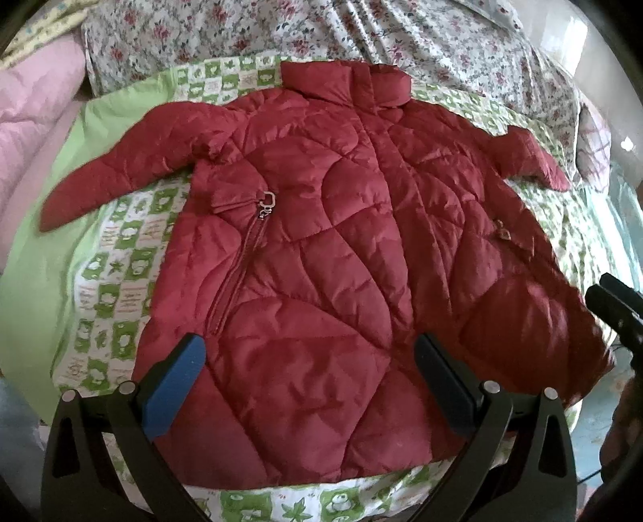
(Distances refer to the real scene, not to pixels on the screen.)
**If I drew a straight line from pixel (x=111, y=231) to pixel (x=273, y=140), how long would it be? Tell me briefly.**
The Euclidean distance from pixel (x=111, y=231) to pixel (x=273, y=140) measures 263mm.

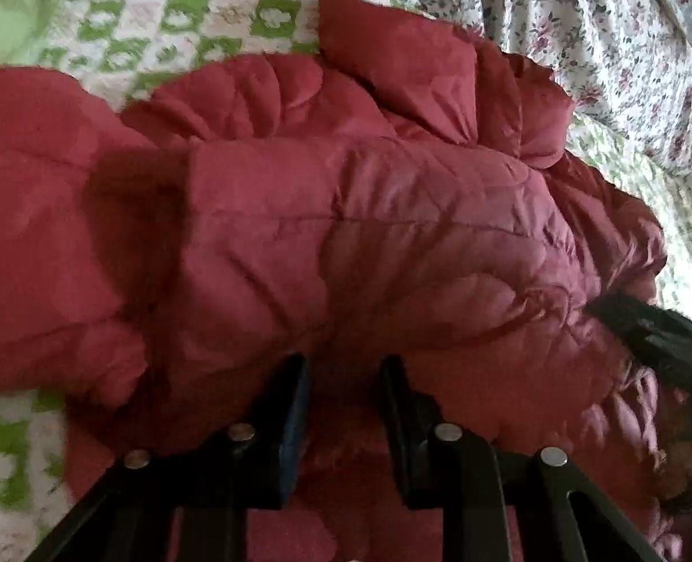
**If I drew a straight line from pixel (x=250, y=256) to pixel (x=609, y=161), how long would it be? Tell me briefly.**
The Euclidean distance from pixel (x=250, y=256) to pixel (x=609, y=161) measures 535mm.

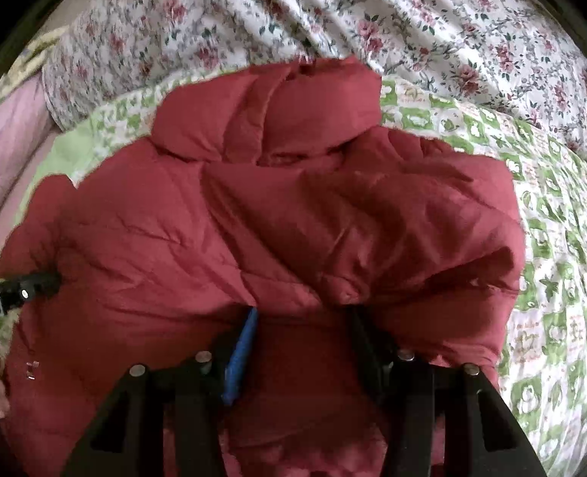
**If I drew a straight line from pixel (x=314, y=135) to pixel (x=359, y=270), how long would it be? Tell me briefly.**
The Euclidean distance from pixel (x=314, y=135) to pixel (x=359, y=270) measures 124mm.

